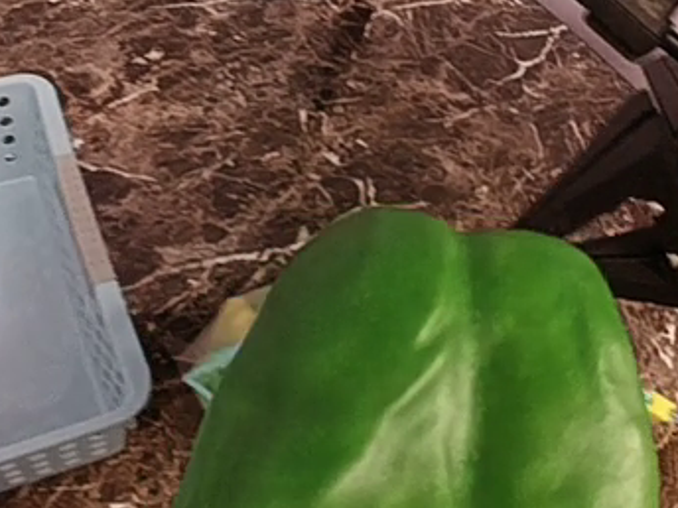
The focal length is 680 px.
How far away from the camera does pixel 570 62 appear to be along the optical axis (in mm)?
668

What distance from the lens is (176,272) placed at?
1.326ft

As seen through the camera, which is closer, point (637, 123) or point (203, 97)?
point (637, 123)

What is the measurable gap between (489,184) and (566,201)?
32.6 centimetres

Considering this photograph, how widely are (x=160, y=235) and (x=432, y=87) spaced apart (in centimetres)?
28.2

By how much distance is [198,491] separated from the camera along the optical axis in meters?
0.075

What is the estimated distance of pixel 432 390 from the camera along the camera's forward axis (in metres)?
0.075

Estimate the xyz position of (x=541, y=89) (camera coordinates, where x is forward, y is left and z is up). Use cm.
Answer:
(62.0, -19.4, 15.9)

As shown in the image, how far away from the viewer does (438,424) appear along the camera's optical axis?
0.074 meters

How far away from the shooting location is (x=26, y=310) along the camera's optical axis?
1.178 ft

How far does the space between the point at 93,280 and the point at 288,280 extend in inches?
9.01

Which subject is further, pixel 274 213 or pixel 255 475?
pixel 274 213

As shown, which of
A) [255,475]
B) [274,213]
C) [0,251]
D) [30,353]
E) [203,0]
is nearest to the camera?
[255,475]

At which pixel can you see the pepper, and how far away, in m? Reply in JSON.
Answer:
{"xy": [410, 493], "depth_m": 0.071}

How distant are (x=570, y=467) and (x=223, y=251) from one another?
1.198 feet

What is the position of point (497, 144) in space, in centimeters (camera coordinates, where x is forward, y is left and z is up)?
(55.5, -13.4, 9.2)

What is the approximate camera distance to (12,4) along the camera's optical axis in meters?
0.491

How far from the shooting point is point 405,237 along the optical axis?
0.088 metres
